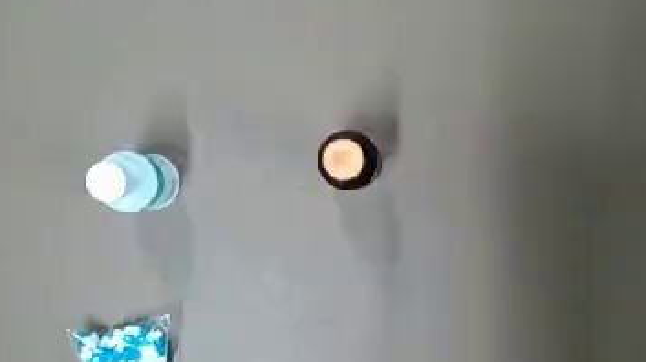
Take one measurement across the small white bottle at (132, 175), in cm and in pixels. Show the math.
Real size ≈ 4.5 cm
Opposite edges: (132, 152), (132, 212)
Size in pixels = 212 - 152 = 60 px
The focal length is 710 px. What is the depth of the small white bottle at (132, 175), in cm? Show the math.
Depth = focal length * real size / size in pixels = 710 * 4.5 / 60 = 53.2 cm
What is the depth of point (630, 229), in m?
0.594
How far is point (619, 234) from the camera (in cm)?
59.5
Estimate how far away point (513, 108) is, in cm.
58.5
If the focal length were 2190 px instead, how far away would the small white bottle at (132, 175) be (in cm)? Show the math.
Depth = focal length * real size / size in pixels = 2190 * 4.5 / 60 = 164.2 cm
